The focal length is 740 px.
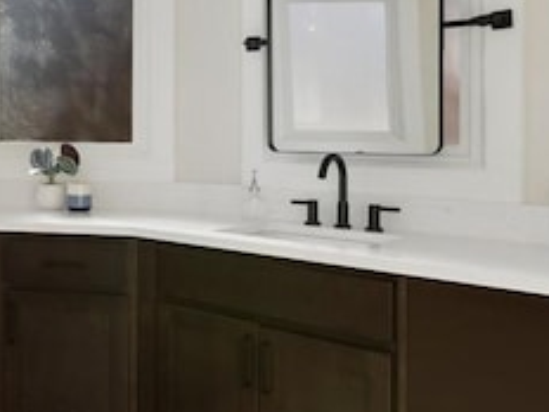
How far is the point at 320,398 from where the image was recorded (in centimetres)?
218

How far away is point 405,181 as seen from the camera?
8.39 ft

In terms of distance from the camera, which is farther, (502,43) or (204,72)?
(204,72)

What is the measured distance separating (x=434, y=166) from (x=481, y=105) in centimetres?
24

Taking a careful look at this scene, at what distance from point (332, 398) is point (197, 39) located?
4.60 ft

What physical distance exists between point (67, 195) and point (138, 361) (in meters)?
0.70

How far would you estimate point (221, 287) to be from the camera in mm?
2322

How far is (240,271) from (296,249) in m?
0.22

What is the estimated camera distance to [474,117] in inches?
96.3

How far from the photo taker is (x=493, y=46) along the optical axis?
237 centimetres

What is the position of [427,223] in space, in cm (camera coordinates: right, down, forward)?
(45, 4, 251)

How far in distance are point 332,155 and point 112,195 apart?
91cm

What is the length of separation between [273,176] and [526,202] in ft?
2.63

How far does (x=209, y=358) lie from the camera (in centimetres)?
237

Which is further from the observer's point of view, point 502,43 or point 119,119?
point 119,119

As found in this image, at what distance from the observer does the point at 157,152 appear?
2.88 metres

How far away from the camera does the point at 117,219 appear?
2678 millimetres

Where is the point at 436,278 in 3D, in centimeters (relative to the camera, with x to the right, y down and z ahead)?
(37, 17, 197)

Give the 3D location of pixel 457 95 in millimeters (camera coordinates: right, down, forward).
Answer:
(543, -351, 2466)

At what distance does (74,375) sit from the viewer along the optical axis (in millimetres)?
2507

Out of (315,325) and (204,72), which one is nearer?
(315,325)
